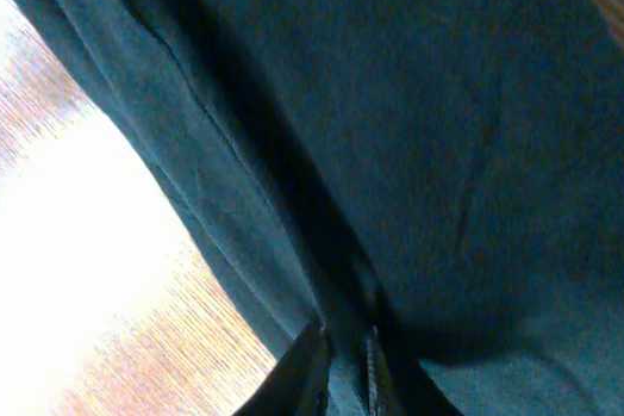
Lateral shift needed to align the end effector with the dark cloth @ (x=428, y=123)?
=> right by 18 mm
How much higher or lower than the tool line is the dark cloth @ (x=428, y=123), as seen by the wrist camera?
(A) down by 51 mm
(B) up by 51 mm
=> (B) up by 51 mm
